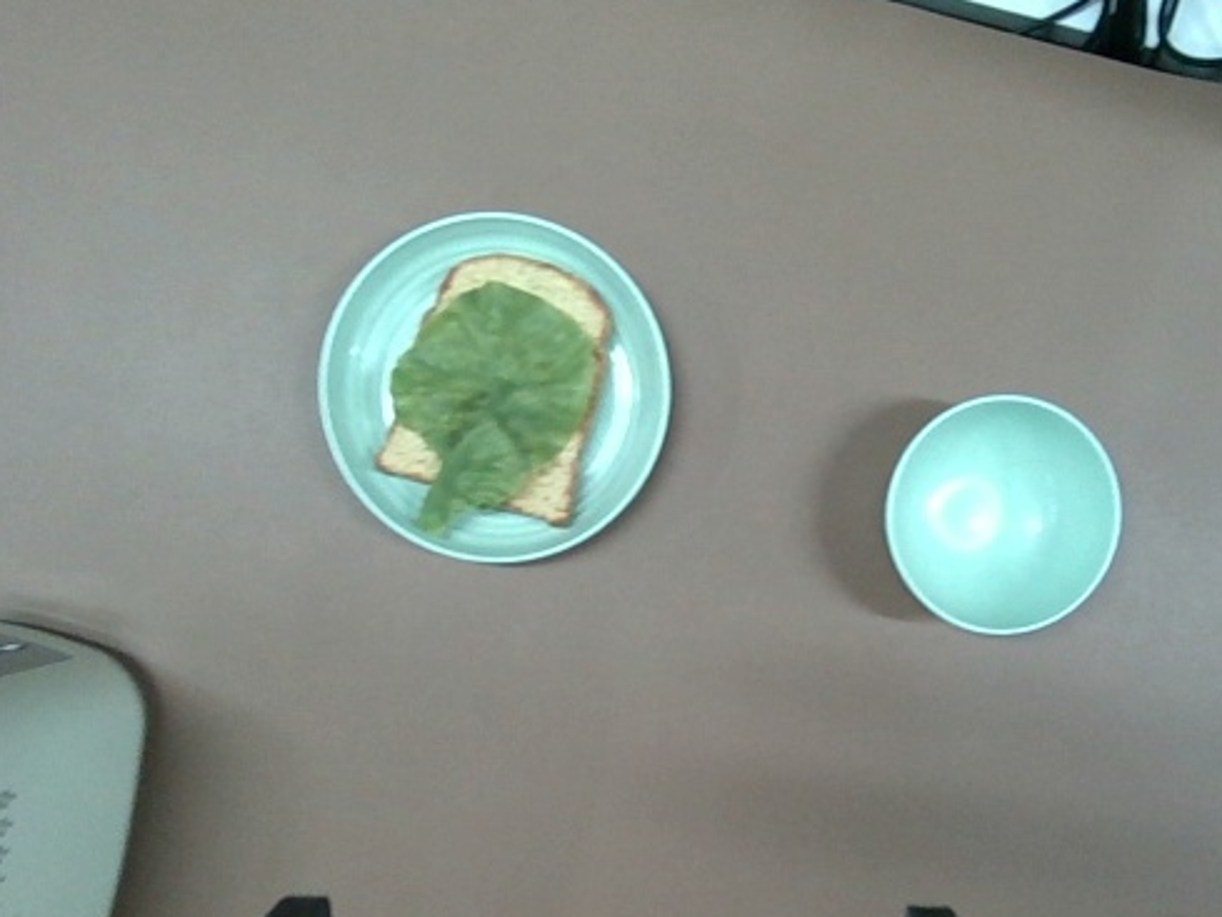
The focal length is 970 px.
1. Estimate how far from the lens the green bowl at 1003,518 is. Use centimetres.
59.0 cm
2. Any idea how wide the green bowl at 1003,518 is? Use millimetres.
135 mm
